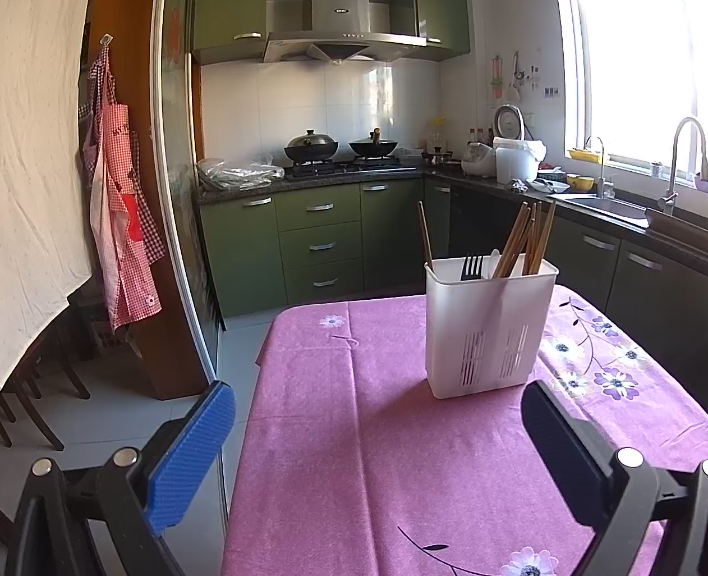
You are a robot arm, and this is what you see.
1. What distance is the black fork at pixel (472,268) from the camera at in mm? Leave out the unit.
380
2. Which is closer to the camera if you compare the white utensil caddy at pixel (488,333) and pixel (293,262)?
white utensil caddy at pixel (488,333)
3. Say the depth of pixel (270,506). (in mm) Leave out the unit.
270
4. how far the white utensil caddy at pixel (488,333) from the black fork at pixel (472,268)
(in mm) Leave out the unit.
79
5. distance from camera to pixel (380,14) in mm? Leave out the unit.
1909
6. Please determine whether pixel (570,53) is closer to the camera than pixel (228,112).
yes
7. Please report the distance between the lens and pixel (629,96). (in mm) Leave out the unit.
1083
